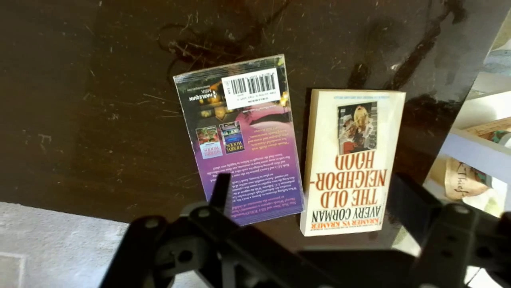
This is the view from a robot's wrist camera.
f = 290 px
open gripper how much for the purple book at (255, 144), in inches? I'd put it at 4.2 in.
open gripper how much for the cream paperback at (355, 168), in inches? I'd put it at 4.2 in.
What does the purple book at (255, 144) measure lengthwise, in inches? Maybe 6.9 in.
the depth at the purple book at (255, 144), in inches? Around 12.0 in.
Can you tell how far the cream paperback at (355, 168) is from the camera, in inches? It's about 13.4 in away.
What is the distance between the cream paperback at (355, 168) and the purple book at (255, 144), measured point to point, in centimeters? The distance is about 12.5 cm.
